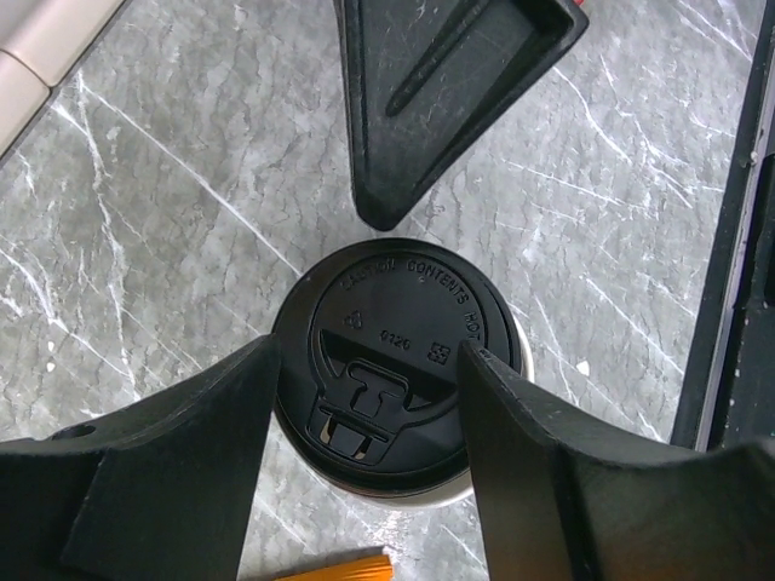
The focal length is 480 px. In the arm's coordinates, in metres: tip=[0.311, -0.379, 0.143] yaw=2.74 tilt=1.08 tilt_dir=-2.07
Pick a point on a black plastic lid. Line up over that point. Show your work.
Black plastic lid: at (372, 326)
Going straight down, the gripper lands at: (364, 351)
Error right in the picture: about 0.002 m
Error up in the picture: about 0.008 m
Picture right, in the arm's axes = (cos(yaw), sin(yaw)) = (cos(2.74), sin(2.74)) = (-0.920, 0.391)
Picture up, in the arm's axes = (-sin(yaw), cos(yaw)) = (-0.391, -0.920)
Move = error right * picture right + error up * picture up = 0.002 * (-0.920, 0.391) + 0.008 * (-0.391, -0.920) = (-0.005, -0.007) m
New position = tip + move = (0.311, -0.379) + (-0.005, -0.007) = (0.306, -0.386) m
Distance to move = sqrt((-0.005)^2 + (-0.007)^2) = 0.009 m
Lined up before the move (within 0.02 m)? 0.009 < 0.02, so yes
